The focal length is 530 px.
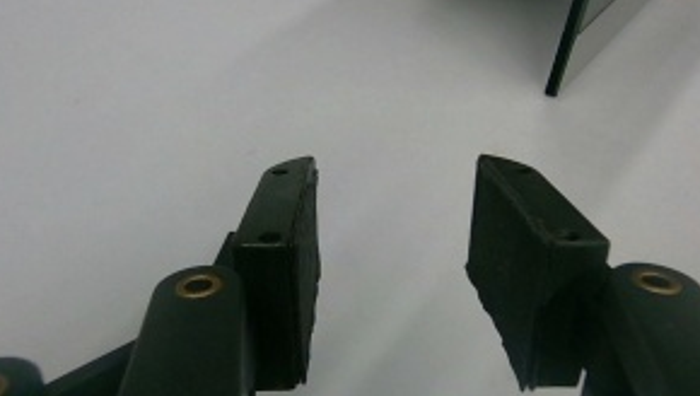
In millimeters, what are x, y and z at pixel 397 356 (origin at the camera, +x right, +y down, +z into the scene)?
(14, 47, 153)

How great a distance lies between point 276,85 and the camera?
0.659 feet

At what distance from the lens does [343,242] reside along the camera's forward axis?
0.170 metres

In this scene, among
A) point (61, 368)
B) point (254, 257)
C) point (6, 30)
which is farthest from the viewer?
point (6, 30)

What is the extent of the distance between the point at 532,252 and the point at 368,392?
0.285ft

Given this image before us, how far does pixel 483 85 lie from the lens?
0.216 metres

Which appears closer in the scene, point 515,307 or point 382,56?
point 515,307

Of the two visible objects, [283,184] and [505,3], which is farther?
[505,3]

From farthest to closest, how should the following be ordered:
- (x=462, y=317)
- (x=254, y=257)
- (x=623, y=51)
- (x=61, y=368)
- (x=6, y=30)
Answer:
(x=623, y=51) → (x=6, y=30) → (x=462, y=317) → (x=61, y=368) → (x=254, y=257)

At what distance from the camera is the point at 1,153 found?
0.171 m

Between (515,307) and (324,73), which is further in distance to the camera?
(324,73)

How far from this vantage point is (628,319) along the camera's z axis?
2.52 inches

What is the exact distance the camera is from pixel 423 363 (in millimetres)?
153

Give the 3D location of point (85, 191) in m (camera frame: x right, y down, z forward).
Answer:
(-0.084, -0.002, 0.168)

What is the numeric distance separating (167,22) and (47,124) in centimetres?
6.2

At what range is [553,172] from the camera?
7.77 inches

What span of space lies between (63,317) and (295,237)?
0.101m

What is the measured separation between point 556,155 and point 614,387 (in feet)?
0.489

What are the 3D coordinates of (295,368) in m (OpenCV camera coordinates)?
(-0.009, 0.027, 0.082)

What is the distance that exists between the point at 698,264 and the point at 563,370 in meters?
0.140

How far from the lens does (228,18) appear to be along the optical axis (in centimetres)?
21.6

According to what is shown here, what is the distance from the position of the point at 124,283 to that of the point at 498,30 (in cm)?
18.4

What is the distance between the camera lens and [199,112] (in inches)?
7.48
